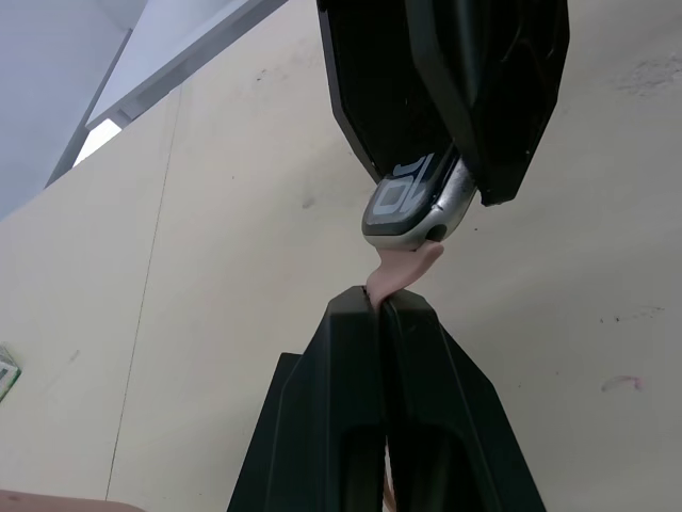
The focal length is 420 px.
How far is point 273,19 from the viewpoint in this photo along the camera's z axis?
1.485 ft

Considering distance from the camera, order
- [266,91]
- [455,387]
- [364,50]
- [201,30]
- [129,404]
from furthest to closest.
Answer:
1. [201,30]
2. [266,91]
3. [129,404]
4. [364,50]
5. [455,387]

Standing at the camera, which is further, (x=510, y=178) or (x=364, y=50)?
(x=364, y=50)

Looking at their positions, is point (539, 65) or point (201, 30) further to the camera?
point (201, 30)

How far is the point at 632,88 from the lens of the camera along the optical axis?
0.172m

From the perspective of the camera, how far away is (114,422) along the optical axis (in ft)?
0.812

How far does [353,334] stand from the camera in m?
0.071

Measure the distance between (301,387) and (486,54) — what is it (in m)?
0.060

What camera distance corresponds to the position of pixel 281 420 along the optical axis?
6.3 centimetres

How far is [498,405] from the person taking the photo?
63 millimetres

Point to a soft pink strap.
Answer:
(400, 275)

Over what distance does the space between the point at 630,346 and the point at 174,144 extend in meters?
0.425

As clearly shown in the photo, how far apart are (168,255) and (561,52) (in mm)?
297

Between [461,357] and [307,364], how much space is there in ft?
0.085

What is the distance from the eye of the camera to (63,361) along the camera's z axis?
1.048 feet

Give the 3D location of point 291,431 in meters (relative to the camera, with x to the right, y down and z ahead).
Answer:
(-0.007, 0.026, 0.061)

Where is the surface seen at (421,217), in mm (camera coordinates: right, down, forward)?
(15, -7, 80)

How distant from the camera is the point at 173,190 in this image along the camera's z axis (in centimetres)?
37.4
